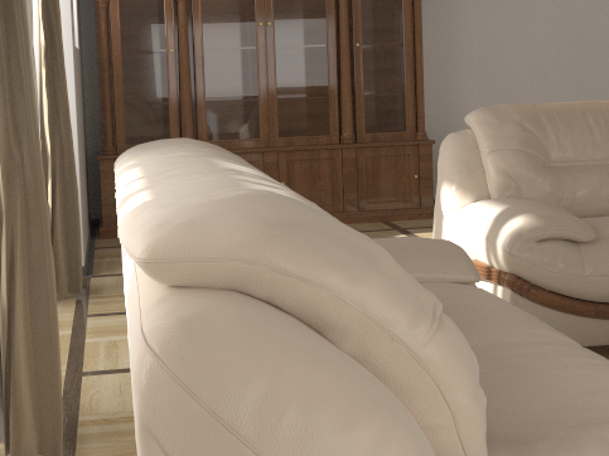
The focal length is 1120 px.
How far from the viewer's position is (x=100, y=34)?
23.8 ft

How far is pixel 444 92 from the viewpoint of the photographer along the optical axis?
8.31 m

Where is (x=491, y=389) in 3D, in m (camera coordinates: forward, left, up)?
(2.06, -0.34, -0.29)

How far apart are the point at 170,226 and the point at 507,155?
3.04 m

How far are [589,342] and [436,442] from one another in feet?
8.31

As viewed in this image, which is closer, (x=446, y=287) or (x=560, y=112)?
(x=446, y=287)

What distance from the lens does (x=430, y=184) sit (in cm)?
775

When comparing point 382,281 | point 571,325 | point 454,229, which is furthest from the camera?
point 454,229

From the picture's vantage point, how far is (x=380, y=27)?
7596 mm

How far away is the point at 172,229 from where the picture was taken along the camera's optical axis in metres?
1.43

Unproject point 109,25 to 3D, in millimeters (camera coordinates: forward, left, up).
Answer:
(7335, 1290, 1336)

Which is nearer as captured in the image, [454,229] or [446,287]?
[446,287]

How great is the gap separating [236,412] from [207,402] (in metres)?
0.04

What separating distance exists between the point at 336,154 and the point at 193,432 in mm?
6358

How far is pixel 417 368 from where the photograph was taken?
1.45m

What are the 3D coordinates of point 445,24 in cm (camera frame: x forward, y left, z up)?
(824, -105, 152)

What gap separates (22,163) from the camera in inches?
119

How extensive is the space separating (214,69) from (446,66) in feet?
6.15

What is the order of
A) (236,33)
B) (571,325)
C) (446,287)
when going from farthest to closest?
(236,33) → (571,325) → (446,287)

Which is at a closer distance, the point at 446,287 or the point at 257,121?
the point at 446,287

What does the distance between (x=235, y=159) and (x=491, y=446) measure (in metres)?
1.16

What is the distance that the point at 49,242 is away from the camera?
306cm

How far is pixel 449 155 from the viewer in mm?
4530
